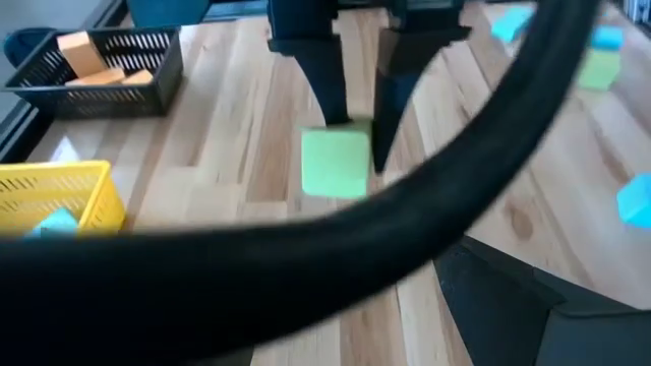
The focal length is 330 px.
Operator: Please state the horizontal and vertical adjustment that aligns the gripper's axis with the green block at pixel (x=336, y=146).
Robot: Left: 0.007 metres; up: 0.026 metres
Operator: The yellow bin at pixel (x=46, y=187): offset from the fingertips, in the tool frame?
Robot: Left: 0.248 metres; down: 0.039 metres; forward: 0.160 metres
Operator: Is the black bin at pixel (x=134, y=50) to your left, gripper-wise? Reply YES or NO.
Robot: YES
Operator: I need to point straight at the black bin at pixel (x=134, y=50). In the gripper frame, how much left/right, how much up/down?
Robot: Left: 0.243 metres; up: 0.075 metres
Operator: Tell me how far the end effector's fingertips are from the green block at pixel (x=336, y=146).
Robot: 0.040 metres
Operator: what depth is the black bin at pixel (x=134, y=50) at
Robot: 0.391 metres
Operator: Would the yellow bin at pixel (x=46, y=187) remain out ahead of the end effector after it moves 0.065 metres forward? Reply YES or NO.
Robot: YES
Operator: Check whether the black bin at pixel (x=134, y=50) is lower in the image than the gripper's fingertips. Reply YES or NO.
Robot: NO
